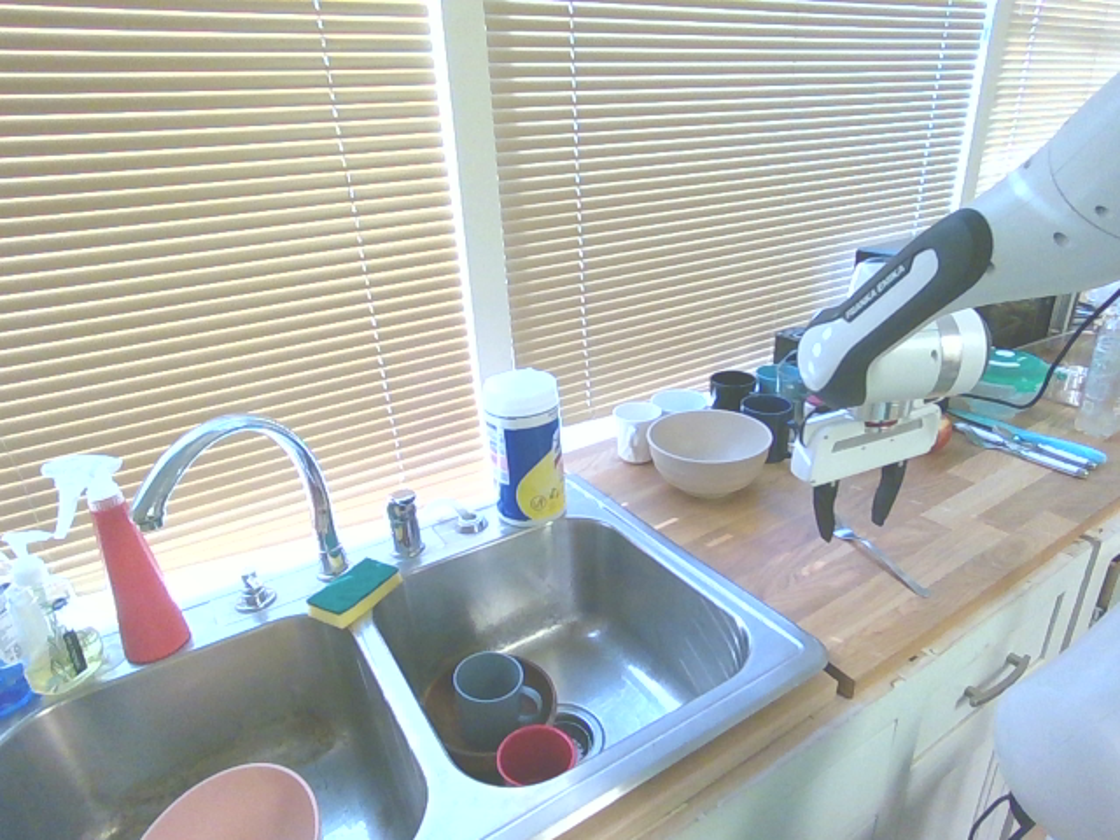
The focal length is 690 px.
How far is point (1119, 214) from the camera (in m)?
0.42
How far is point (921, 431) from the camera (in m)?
0.83
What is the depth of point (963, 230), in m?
0.50
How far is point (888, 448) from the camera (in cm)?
82.2
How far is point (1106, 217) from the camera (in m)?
0.43
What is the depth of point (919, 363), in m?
0.64
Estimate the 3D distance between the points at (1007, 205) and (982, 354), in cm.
20.5
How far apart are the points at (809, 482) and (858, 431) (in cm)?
8.1
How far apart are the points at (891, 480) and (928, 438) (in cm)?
6.7
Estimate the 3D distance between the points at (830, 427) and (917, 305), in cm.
25.7
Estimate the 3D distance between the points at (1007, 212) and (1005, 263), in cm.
3.5
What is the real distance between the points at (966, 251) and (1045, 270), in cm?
5.0
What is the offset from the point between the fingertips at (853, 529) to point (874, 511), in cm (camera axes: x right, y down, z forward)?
3.3, -2.1, 1.4
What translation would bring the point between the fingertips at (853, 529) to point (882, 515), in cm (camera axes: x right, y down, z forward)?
3.8, -1.8, 0.0
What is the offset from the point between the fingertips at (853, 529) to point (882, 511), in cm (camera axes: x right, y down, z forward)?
3.8, -2.3, -0.1
